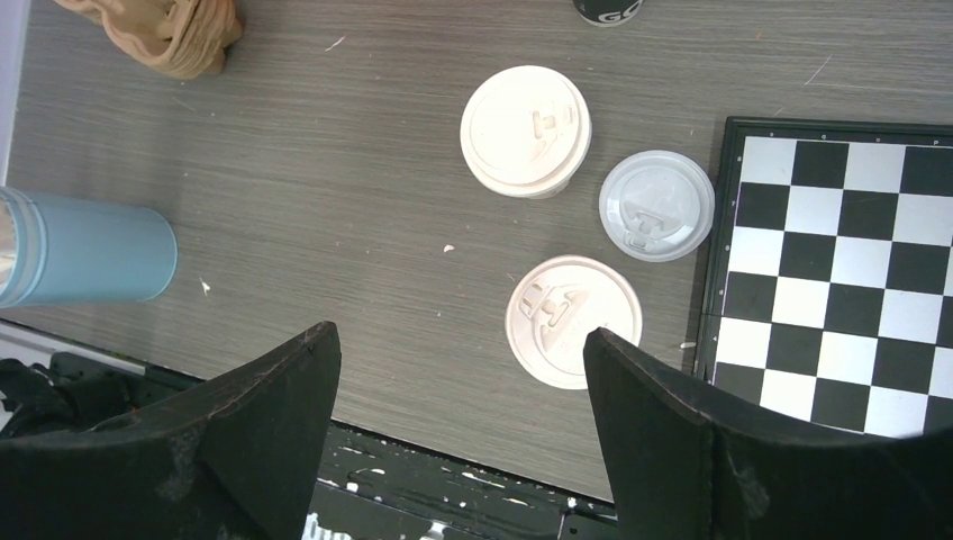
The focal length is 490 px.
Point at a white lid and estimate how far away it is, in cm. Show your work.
Position in the image: (573, 297)
Endpoints: (520, 361), (620, 276)
Apparent size = √((620 - 520)² + (361 - 276)²) = 131 px
Physical size ≈ 8.6 cm
Depth = focal length × physical size / apparent size = 490 × 8.6 / 131 = 32.2 cm
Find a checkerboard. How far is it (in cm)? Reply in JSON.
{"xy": [825, 343], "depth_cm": 36.6}
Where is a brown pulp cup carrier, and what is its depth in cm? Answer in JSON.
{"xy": [173, 34], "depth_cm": 44.4}
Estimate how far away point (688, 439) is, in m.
0.08
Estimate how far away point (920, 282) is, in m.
0.35
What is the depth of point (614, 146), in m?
0.42
